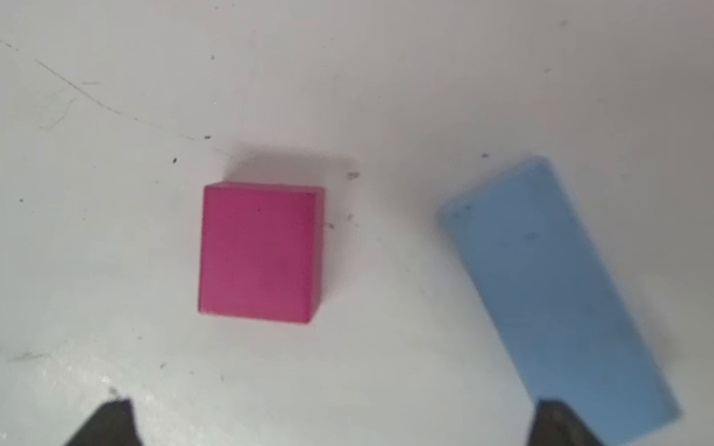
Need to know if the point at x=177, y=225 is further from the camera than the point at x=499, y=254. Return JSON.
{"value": true}

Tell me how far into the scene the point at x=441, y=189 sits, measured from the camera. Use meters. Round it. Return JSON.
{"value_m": 0.16}

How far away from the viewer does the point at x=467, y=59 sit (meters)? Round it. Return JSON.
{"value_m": 0.15}

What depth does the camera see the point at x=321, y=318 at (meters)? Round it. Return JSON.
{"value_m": 0.16}

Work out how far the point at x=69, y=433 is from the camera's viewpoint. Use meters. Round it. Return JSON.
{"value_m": 0.18}

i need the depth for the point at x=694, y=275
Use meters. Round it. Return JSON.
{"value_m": 0.15}

